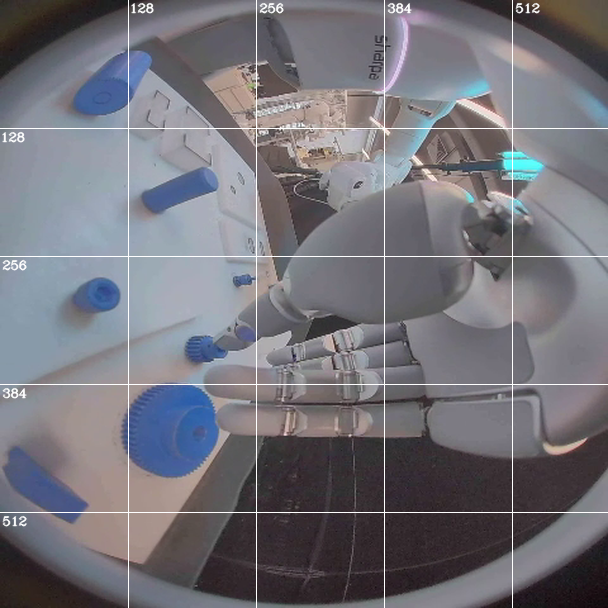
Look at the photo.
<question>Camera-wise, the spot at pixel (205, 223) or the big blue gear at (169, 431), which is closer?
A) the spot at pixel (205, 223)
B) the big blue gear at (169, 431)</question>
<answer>B)</answer>
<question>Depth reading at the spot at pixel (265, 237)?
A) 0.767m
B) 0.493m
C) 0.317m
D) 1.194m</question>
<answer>C)</answer>
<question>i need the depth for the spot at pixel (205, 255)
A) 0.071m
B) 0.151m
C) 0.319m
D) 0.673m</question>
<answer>B)</answer>
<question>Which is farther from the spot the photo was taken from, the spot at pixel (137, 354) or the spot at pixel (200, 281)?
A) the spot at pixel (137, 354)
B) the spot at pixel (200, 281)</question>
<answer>B)</answer>
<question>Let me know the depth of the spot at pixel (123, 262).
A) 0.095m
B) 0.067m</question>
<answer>B)</answer>
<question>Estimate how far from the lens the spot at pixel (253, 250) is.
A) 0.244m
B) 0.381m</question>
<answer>A)</answer>
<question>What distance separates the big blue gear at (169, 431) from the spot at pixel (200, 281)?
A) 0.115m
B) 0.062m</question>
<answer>A)</answer>
